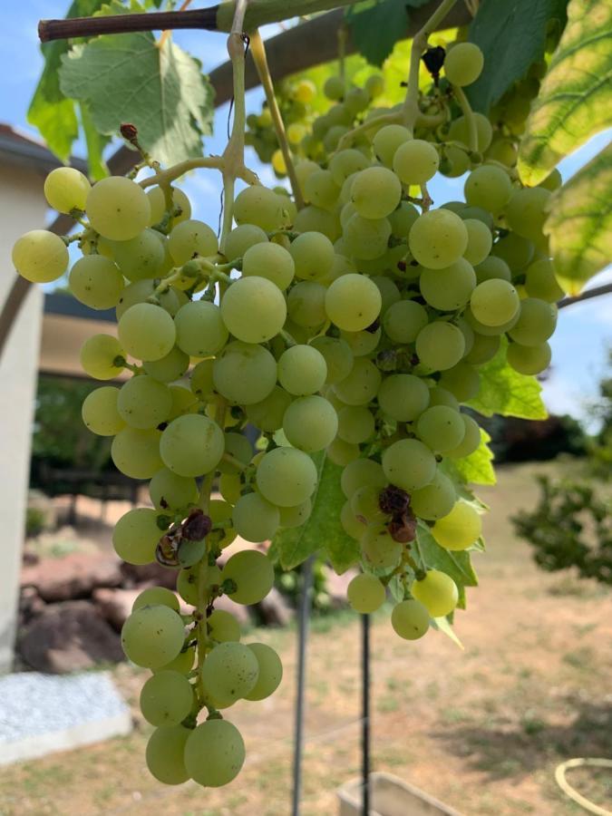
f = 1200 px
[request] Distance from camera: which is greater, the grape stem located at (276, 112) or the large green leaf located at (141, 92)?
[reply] That's the large green leaf.
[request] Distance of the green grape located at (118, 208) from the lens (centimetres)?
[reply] Somewhere near 31.1 cm.
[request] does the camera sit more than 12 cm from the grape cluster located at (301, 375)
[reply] yep
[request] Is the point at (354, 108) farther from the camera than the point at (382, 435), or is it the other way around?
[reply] Probably the point at (354, 108).
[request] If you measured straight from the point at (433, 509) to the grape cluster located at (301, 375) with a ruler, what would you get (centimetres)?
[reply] Around 5.9 cm.
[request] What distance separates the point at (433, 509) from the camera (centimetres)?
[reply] The camera is 33.1 cm from the point at (433, 509).
